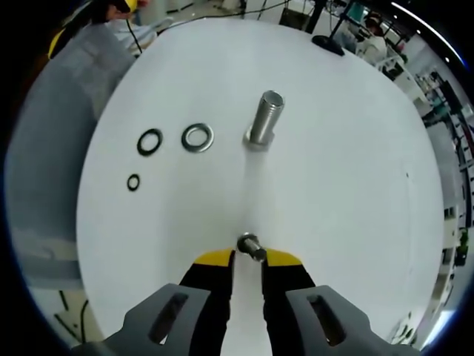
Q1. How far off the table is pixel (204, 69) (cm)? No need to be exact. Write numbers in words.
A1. zero centimetres

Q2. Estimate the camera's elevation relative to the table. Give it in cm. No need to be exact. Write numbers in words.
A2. fifteen centimetres

